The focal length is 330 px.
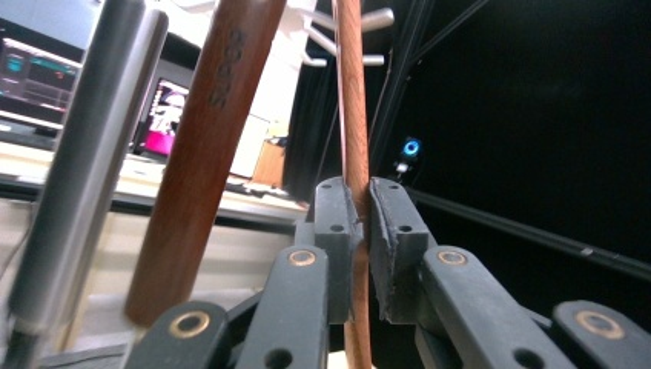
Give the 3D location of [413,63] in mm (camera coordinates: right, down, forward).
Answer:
(385, -532, 1465)

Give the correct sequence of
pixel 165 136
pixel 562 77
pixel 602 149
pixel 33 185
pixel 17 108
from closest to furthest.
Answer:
1. pixel 33 185
2. pixel 602 149
3. pixel 562 77
4. pixel 17 108
5. pixel 165 136

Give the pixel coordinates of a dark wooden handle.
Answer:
(208, 145)

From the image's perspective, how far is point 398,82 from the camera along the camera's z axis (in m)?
1.442

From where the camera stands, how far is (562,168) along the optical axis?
1.076 meters

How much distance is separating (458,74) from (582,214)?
69.5cm

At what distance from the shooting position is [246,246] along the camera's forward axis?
1.714 meters

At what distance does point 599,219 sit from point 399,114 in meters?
0.842

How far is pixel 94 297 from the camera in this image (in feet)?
4.381

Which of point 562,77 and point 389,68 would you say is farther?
point 389,68

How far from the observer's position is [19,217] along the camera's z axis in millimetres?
1050

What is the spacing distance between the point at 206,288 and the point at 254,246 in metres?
0.301

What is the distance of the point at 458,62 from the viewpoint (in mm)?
1378

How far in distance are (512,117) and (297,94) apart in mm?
1291

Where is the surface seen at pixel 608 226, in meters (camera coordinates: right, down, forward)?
(0.834, 0.125, 0.976)

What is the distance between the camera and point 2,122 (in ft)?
4.055

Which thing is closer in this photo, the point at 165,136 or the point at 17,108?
the point at 17,108

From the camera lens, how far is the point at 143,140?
1.535 meters
